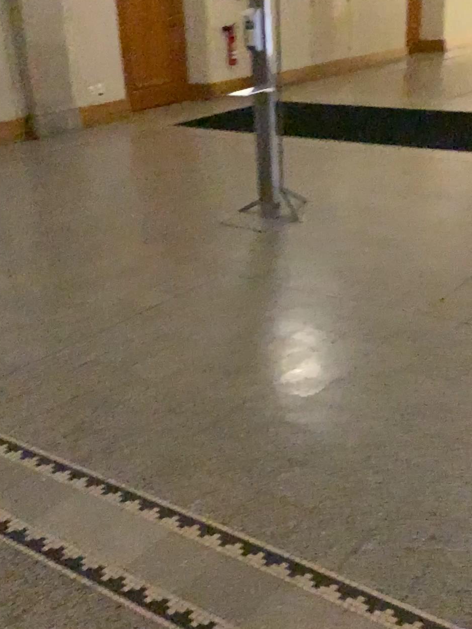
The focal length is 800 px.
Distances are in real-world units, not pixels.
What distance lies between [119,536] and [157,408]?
77 centimetres

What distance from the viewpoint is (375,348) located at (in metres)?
3.44

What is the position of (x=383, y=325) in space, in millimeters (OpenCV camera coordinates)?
(679, 52, 3658)

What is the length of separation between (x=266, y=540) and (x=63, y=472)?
778 mm

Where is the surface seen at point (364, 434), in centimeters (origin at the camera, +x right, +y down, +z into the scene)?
(45, 42, 278)

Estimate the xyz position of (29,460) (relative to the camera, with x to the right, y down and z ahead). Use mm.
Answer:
(-708, 503, 2743)

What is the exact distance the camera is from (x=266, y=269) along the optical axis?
4.44 m

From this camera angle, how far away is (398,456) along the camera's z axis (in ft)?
8.64

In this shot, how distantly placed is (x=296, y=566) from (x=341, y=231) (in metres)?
3.12

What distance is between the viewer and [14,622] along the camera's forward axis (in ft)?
6.61

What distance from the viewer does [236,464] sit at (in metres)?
2.65

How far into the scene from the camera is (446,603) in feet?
6.49

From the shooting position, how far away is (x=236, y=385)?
318 cm

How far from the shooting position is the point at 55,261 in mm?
4738

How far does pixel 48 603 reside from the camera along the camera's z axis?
2068 mm
